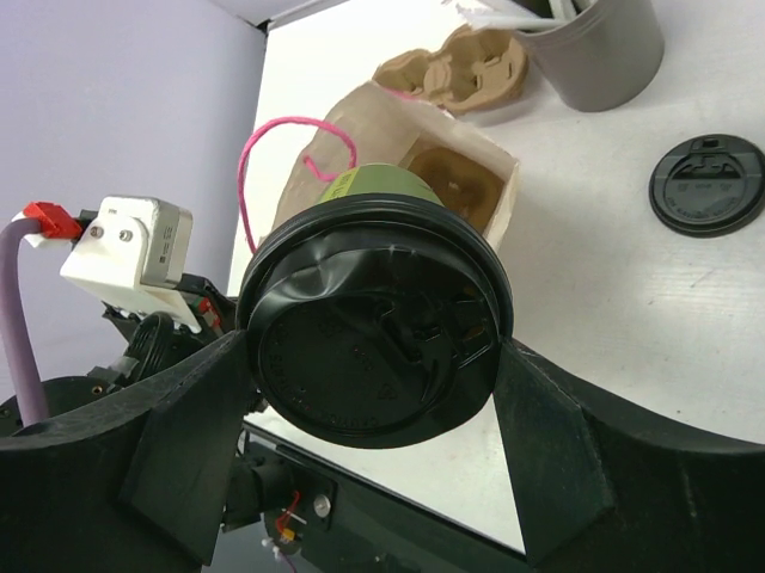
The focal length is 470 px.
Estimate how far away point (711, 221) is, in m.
0.39
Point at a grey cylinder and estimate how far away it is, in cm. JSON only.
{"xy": [601, 59], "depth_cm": 40.0}
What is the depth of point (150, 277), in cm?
22.4
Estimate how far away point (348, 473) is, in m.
0.63
